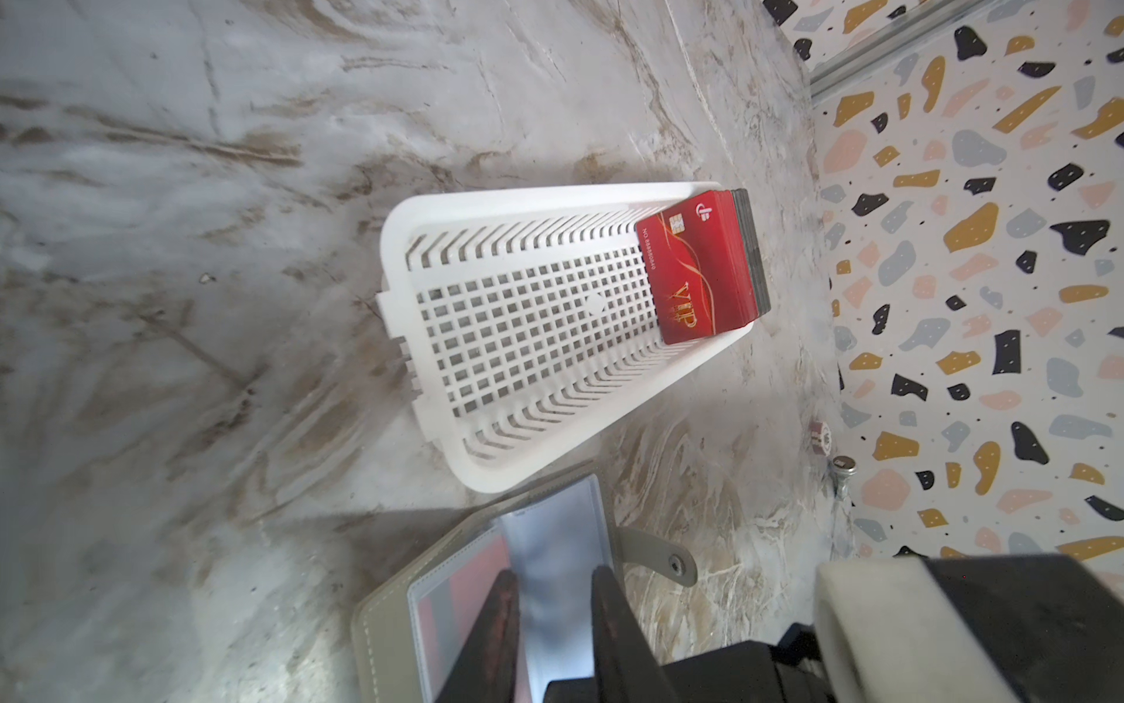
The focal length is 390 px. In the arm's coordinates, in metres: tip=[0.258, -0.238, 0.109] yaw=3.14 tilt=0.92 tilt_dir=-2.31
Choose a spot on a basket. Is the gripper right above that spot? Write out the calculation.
Basket: at (396, 243)
Where the gripper would land: (407, 524)
Offset right in the picture ≈ -0.025 m
Offset up in the picture ≈ 0.093 m
Picture right, in the arm's axes = (cos(yaw), sin(yaw)) = (cos(3.14), sin(3.14)) = (-1.000, 0.002)
Picture up, in the arm's axes = (-sin(yaw), cos(yaw)) = (-0.002, -1.000)
Move = offset right * picture right + offset up * picture up = -0.025 * (-1.000, 0.002) + 0.093 * (-0.002, -1.000) = (0.025, -0.093) m
Goal = tip + move = (0.258, -0.238) + (0.025, -0.093) = (0.283, -0.331) m
Length of the move = sqrt(0.025^2 + (-0.093)^2) = 0.096 m
Lined up (within 0.02 m)? 0.096 >= 0.02, so no
